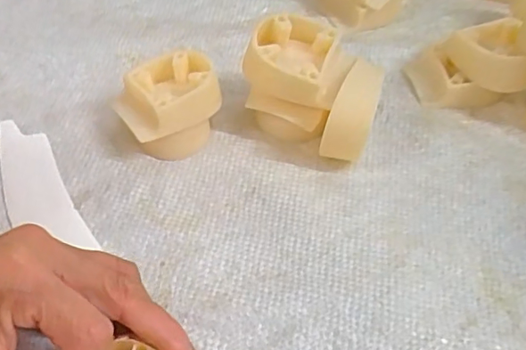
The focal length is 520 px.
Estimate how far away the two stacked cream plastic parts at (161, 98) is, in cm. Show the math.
Edges: (178, 50), (178, 160)
Real size ≈ 6.6 cm
Size in pixels = 160 − 50 = 110 px
Distance from the camera = focal length × real size / size in pixels = 520 × 6.6 / 110 = 31.2 cm
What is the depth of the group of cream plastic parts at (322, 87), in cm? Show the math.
Edges: (244, 54), (375, 111)
Real size ≈ 8.6 cm
Size in pixels = √((375 − 244)² + (111 − 54)²) = 143 px
Distance from the camera = focal length × real size / size in pixels = 520 × 8.6 / 143 = 31.3 cm
